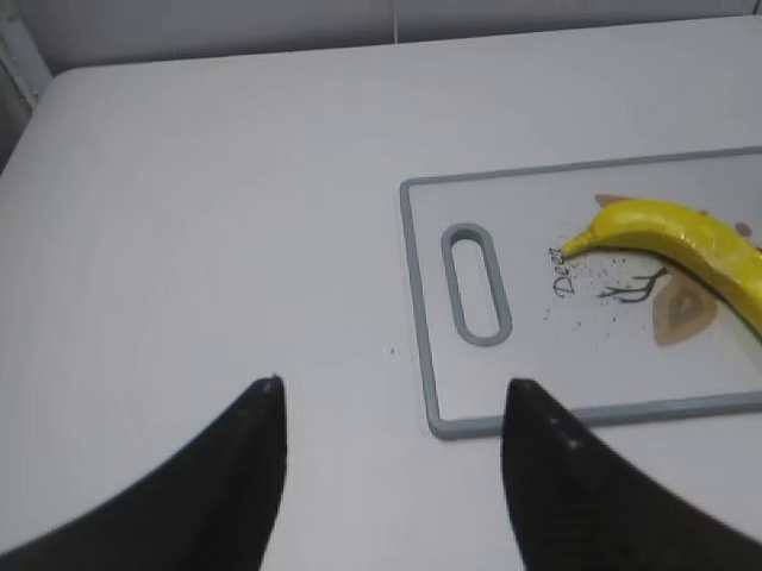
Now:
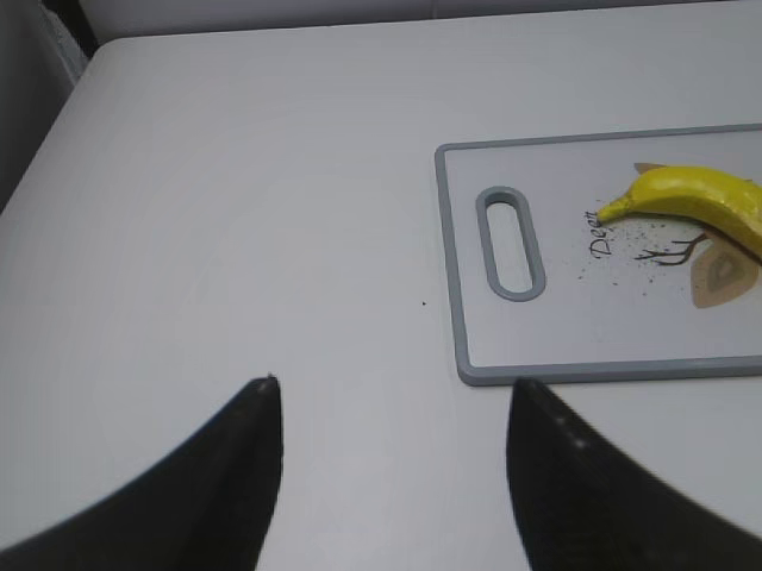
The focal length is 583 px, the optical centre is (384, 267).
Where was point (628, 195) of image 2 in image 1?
[590, 230]
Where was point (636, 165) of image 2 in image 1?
[597, 198]
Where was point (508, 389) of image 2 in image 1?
[478, 438]
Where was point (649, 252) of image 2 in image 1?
[611, 289]
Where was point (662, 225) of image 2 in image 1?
[623, 260]
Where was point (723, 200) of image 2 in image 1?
[683, 235]
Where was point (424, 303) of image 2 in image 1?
[392, 351]
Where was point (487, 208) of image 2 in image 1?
[452, 246]
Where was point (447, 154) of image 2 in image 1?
[411, 189]
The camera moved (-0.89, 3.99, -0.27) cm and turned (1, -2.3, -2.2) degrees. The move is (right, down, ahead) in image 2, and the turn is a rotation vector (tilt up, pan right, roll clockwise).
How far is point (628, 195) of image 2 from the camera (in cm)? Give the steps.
Match in image 1: (590, 230)
Lens distortion: small
Without the rotation = (590, 230) rotated by (-1, 2.3, 2.2) degrees = (618, 248)
Shift in y = 248 - 195 = 53 px
Pixels from centre = 248 - 267 = -19 px
Depth = (focal length * move down - pixels from centre * move ahead) / shift = (583 * 3.99 - (-19) * (-0.27)) / 53 = (2326.17 - 5.13) / 53 = 2321.04 / 53 = 43.8 cm
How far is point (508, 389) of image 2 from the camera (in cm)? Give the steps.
Match in image 1: (478, 438)
Lens distortion: small
Without the rotation = (478, 438) rotated by (-1, 2.3, 2.2) degrees = (496, 454)
Shift in y = 454 - 389 = 65 px
Pixels from centre = 454 - 267 = 187 px
Depth = (focal length * move down - pixels from centre * move ahead) / shift = (583 * 3.99 - 187 * (-0.27)) / 65 = (2326.17 - (-50.49)) / 65 = 2376.66 / 65 = 36.6 cm
